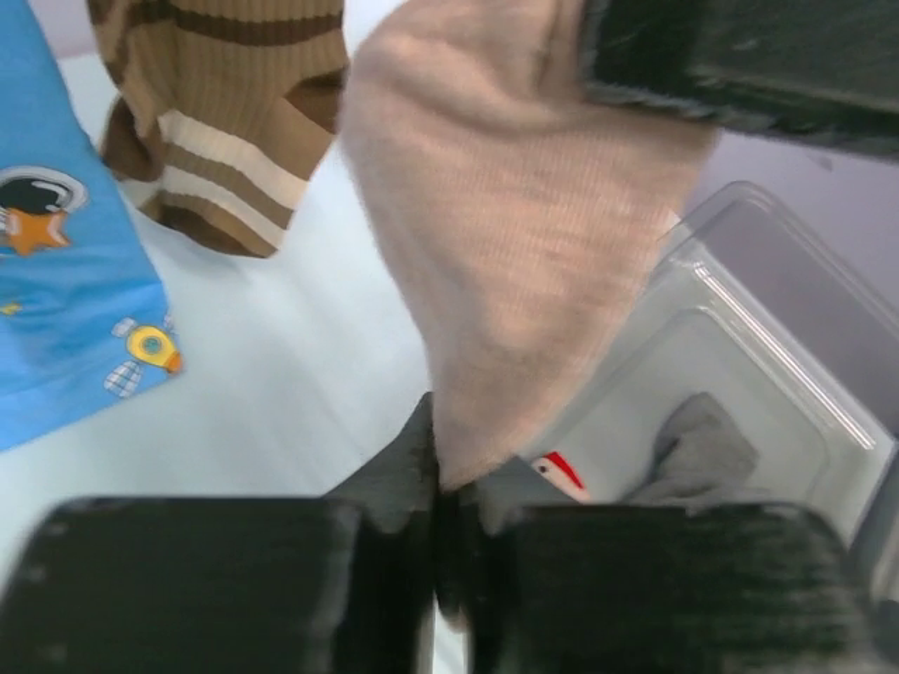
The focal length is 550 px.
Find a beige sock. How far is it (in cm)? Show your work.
Location: (516, 197)
Endpoints: (385, 256), (699, 165)
Apparent size = √((699 - 385)² + (256 - 165)²) = 327 px
Real size ≈ 5.0 cm
Depth = focal length × real size / apparent size = 550 × 5.0 / 327 = 8.4 cm
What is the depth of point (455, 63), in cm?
7.8
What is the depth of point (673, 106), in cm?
6.5
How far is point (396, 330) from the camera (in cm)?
41.4
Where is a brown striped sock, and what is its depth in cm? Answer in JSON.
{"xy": [222, 115], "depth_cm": 27.1}
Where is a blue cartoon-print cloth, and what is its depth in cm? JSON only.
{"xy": [89, 343], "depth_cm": 31.9}
